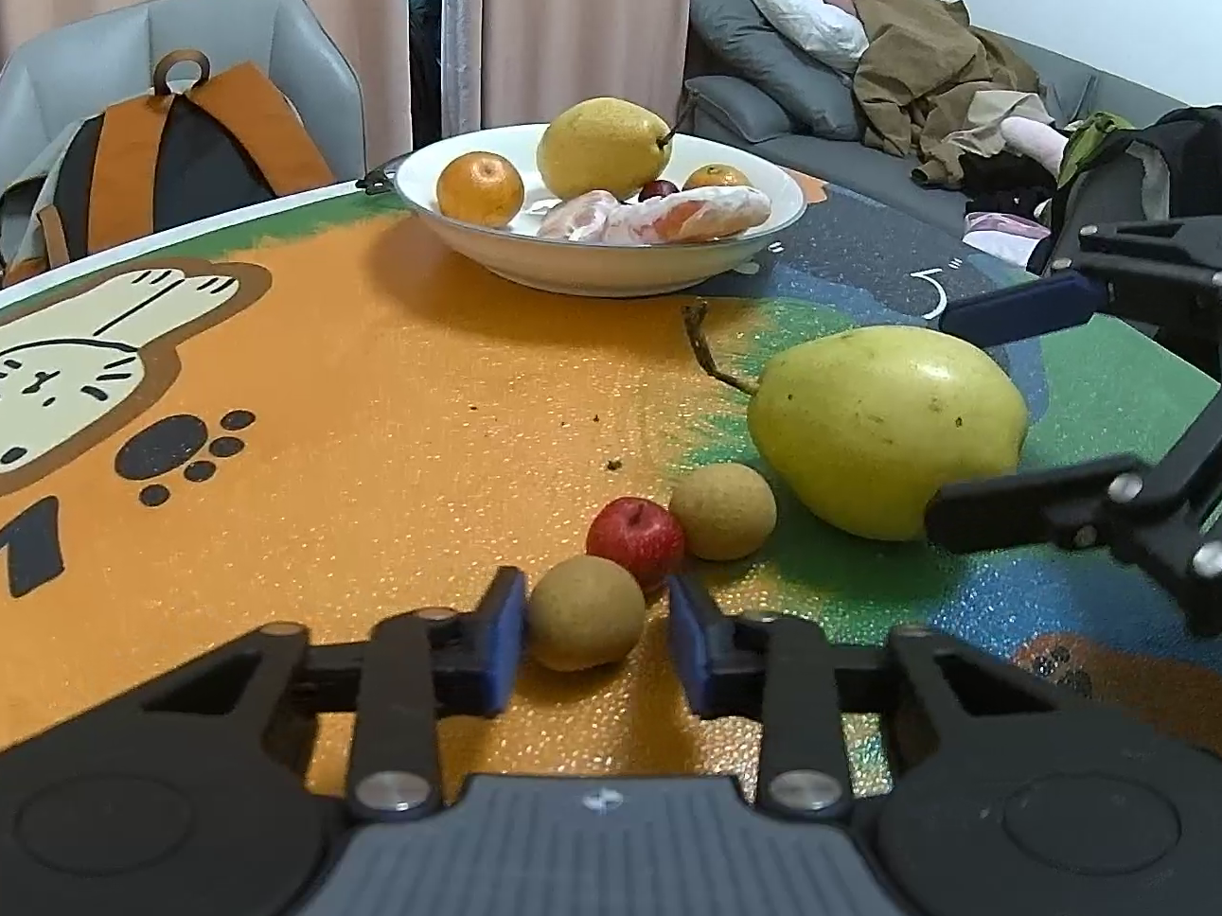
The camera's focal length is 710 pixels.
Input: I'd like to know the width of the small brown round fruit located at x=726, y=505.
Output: 2.5 cm
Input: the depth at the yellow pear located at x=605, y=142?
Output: 33.7 cm
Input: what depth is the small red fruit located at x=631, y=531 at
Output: 16.8 cm
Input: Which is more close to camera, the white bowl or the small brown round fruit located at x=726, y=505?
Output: the small brown round fruit
